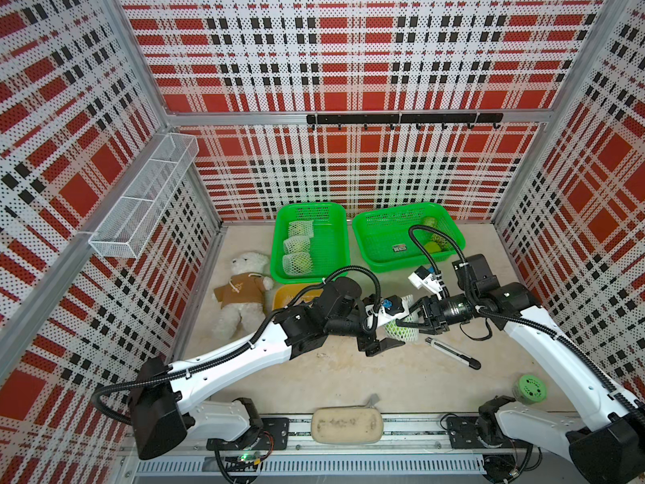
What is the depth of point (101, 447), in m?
0.675
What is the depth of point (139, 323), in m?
0.809
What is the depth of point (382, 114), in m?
0.909
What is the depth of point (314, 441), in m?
0.722
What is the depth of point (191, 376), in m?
0.427
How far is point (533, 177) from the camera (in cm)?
104.5
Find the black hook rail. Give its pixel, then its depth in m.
(392, 119), 0.900 m
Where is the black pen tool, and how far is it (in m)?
(471, 361), 0.860 m
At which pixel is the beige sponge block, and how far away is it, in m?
(333, 425), 0.726 m
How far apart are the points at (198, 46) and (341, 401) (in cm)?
101.9
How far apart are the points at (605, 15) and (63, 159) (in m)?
1.266
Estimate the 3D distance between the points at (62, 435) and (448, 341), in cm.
93.6
